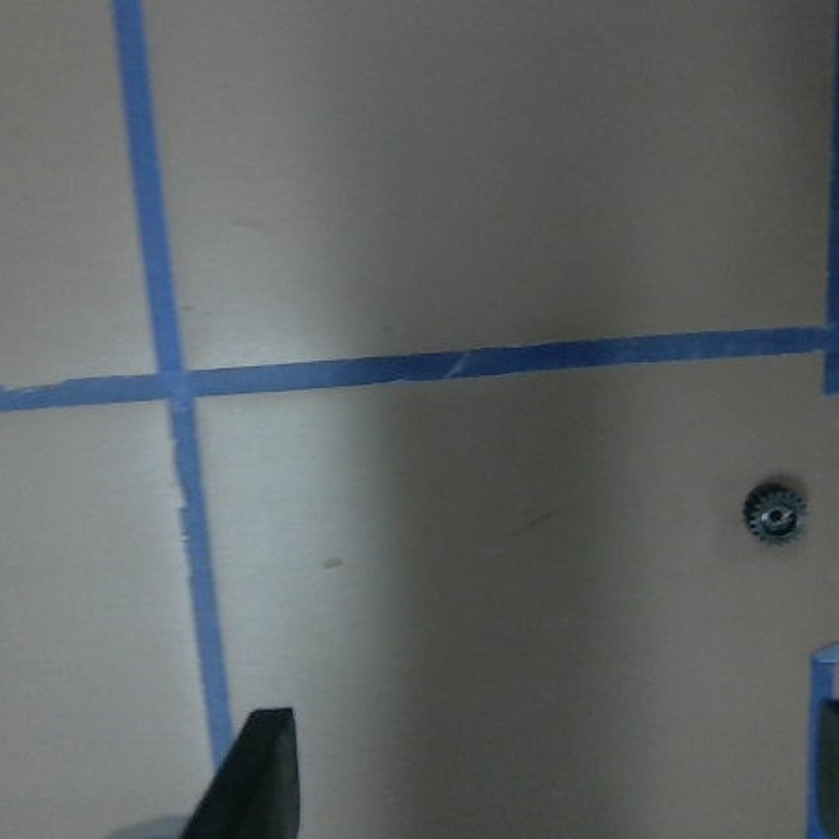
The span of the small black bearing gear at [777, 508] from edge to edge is 2 cm.
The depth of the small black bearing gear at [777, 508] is 32 cm.
